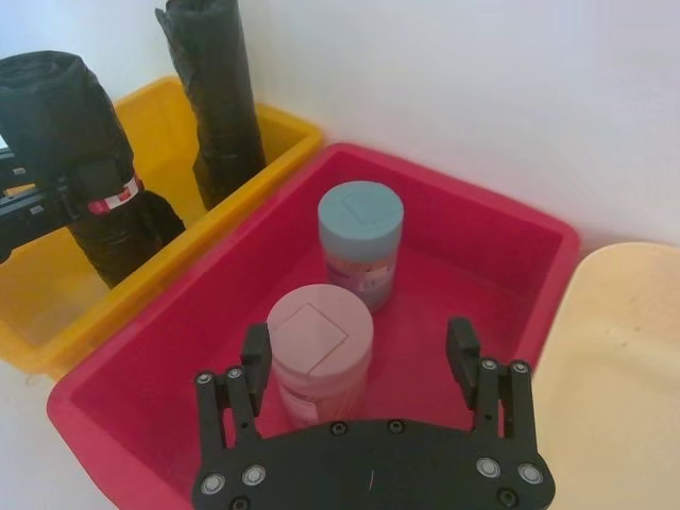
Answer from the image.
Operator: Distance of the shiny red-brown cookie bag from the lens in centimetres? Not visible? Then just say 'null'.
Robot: null
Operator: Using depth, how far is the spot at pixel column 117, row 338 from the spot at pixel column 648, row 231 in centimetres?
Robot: around 29.0cm
